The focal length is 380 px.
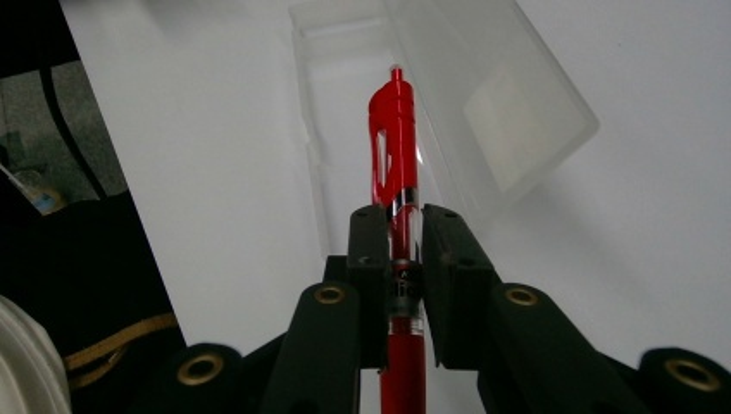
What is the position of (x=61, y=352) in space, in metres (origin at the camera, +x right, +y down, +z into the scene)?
(-0.214, 0.103, 0.262)

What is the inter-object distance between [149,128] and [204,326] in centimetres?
15.0

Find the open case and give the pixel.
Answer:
(345, 104)

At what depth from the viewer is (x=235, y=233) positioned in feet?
0.683

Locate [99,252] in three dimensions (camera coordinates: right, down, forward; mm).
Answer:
(-216, 37, 302)

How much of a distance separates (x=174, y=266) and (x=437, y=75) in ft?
0.652

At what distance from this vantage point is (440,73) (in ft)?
0.809

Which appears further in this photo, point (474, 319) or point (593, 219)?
point (593, 219)

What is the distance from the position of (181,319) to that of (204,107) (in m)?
0.148

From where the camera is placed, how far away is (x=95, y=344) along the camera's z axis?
0.879ft

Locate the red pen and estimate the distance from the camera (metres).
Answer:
(397, 163), 0.101 metres

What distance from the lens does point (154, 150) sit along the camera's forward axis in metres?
0.244

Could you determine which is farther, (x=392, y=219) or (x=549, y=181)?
(x=549, y=181)

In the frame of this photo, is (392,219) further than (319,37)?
No

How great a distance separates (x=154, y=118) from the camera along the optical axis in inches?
10.21

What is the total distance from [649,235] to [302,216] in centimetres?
18.2

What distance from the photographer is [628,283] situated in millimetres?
179

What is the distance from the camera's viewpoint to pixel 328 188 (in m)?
0.219

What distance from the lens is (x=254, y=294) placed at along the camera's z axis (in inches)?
7.47
